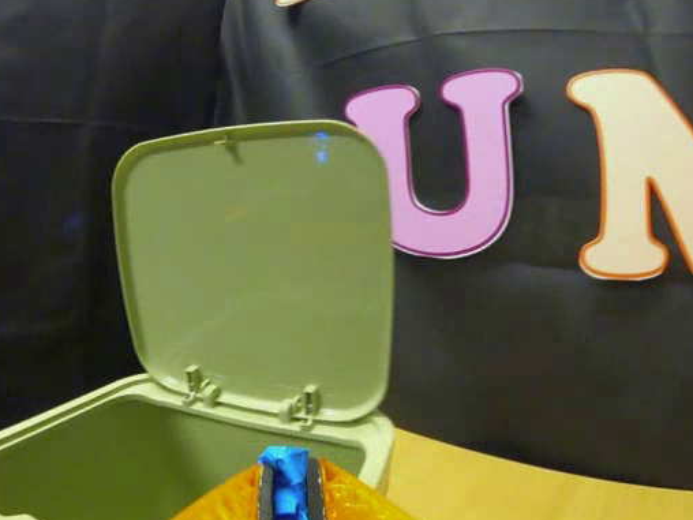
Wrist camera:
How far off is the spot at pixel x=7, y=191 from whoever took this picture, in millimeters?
Its depth is about 689 mm.
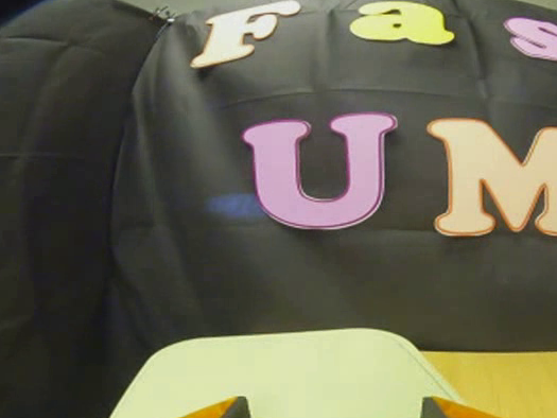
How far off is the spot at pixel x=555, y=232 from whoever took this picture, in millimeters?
Its depth is about 488 mm.
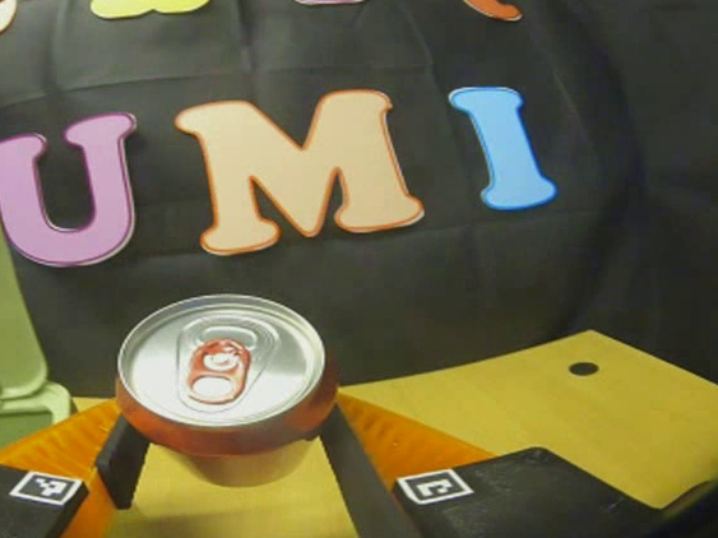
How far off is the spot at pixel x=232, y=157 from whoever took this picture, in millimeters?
Its depth is about 549 mm.
